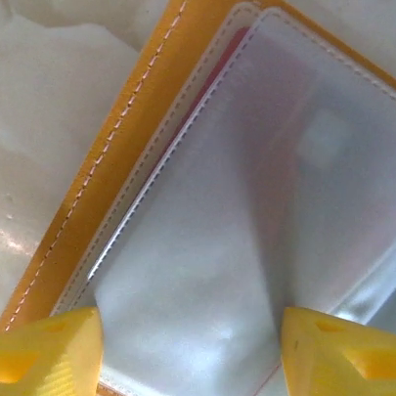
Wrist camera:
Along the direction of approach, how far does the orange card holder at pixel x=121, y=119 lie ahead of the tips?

approximately 1.7 cm

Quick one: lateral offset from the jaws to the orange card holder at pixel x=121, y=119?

left 1.6 cm

